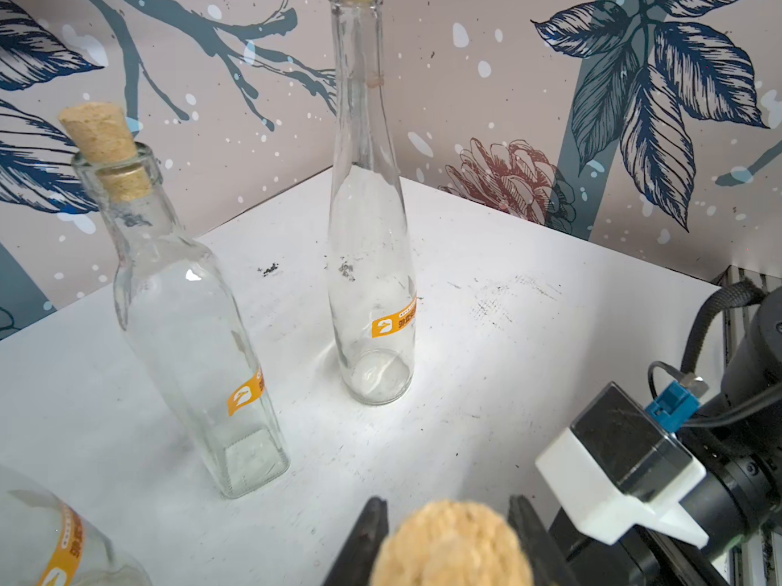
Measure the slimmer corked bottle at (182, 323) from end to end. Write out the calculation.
Physical size ≈ 26.8 cm
Edges: (83, 105), (257, 487)
Size in the image = √((257 − 83)² + (487 − 105)²) = 420 px
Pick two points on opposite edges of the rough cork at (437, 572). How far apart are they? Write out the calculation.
Physical size ≈ 2.9 cm
Edges: (373, 572), (531, 572)
Size in the image = 531 − 373 = 158 px
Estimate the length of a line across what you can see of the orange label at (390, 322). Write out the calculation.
Physical size ≈ 4.3 cm
Edges: (371, 334), (416, 309)
Size in the image = √((416 − 371)² + (334 − 309)²) = 51 px
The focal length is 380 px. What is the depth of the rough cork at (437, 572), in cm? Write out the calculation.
Depth = focal length × physical size / size in the image = 380 × 2.9 / 158 = 7.0 cm
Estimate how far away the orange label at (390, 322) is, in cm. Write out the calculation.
Depth = focal length × physical size / size in the image = 380 × 4.3 / 51 = 32.0 cm
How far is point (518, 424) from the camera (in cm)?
38.4
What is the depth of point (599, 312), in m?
0.511
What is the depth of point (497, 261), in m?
0.580
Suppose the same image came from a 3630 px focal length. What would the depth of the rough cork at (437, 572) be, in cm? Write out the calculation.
Depth = focal length × physical size / size in the image = 3630 × 2.9 / 158 = 66.6 cm
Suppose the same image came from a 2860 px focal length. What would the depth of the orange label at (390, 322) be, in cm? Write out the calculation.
Depth = focal length × physical size / size in the image = 2860 × 4.3 / 51 = 241.1 cm
